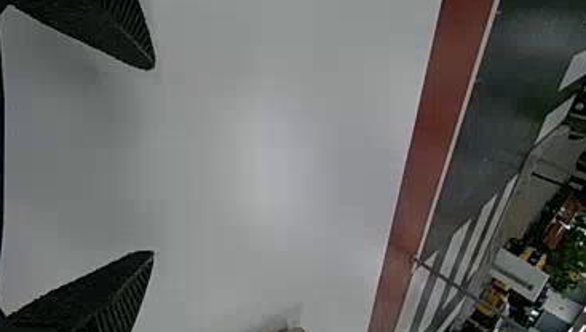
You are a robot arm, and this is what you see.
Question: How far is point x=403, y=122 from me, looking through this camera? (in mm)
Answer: 434 millimetres

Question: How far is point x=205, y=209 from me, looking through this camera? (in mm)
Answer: 271 millimetres

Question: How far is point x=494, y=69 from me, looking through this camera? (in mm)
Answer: 2955 millimetres

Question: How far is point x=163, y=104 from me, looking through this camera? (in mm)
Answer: 212 millimetres

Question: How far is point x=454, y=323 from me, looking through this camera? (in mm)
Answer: 7406 millimetres

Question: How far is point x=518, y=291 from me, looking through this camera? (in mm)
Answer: 6682 millimetres

